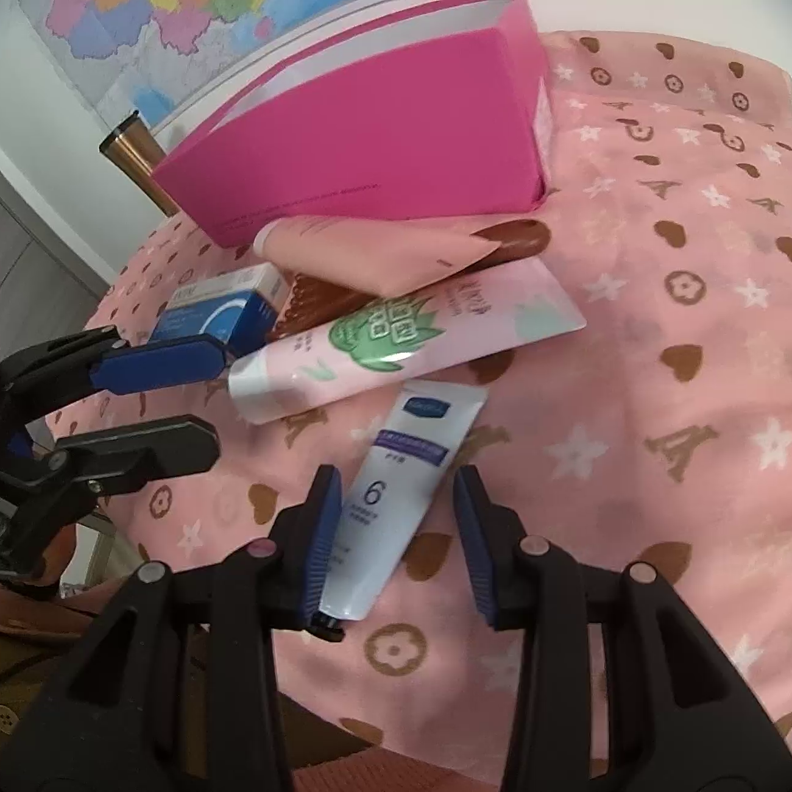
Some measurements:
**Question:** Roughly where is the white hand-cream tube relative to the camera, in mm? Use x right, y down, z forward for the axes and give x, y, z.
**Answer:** (-3, 38, 120)

